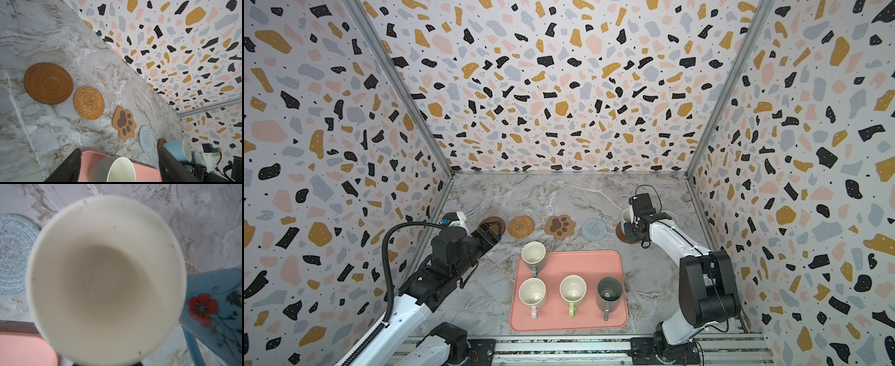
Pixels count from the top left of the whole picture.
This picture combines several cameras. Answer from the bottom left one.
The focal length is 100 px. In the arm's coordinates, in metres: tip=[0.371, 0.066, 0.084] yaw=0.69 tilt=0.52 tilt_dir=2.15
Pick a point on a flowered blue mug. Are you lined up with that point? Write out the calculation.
Flowered blue mug: pixel (219, 310)
Going straight down, the gripper lands at: (103, 310)
Error right in the image ≈ 0.082 m
Error up in the image ≈ 0.024 m
Image right, in the arm's axes = (cos(yaw), sin(yaw)) = (cos(0.69), sin(0.69)) = (0.771, 0.637)
Image up, in the arm's axes = (-sin(yaw), cos(yaw)) = (-0.637, 0.771)
Move = error right · image right + error up · image up = 0.082 · (0.771, 0.637) + 0.024 · (-0.637, 0.771) = (0.048, 0.071) m
Target = tip + move = (0.371, 0.066) + (0.048, 0.071) = (0.419, 0.137) m
Length of the move = √(0.048² + 0.071²) = 0.086 m
Lined up (within 0.02 m)? 0.086 ≥ 0.02, so no
